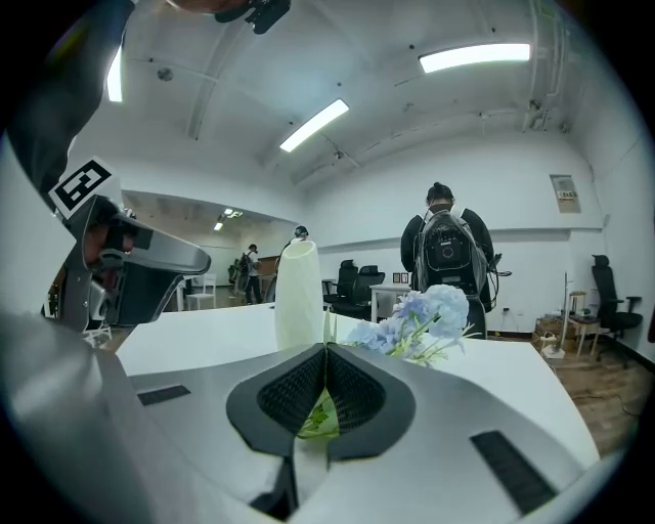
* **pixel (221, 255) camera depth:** 5.00 m
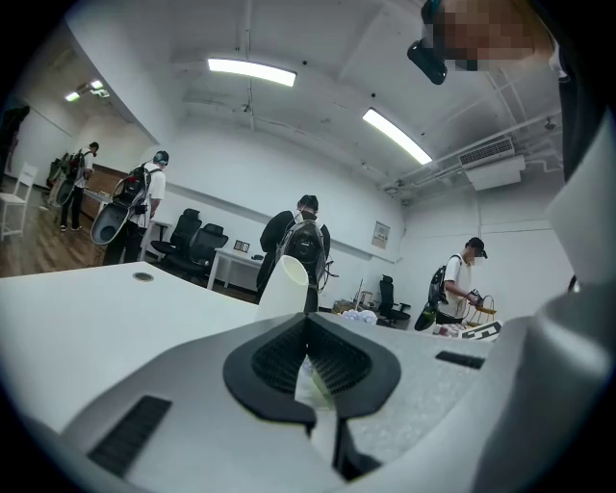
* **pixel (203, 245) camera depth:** 1.90 m
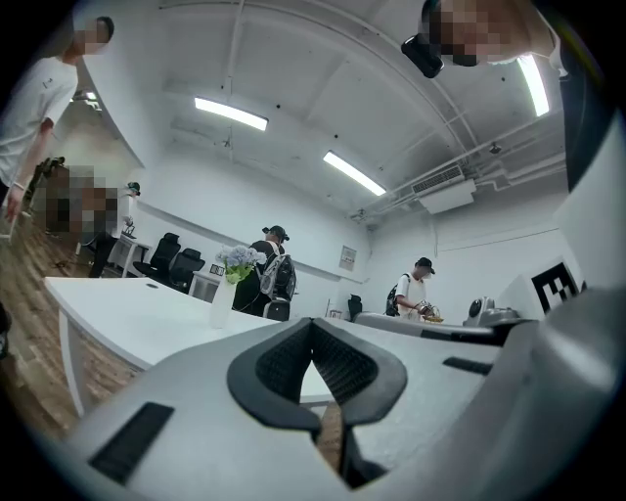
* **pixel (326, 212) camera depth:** 3.52 m
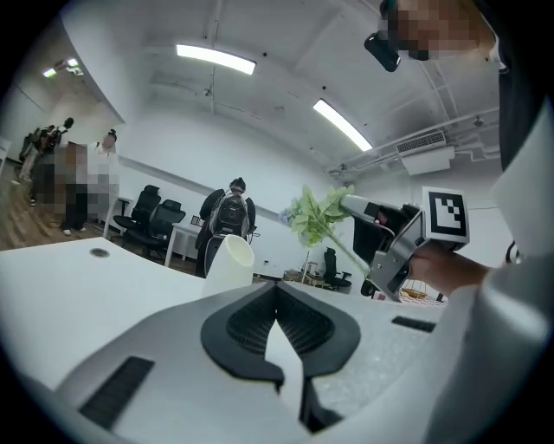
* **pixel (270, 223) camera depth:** 2.76 m
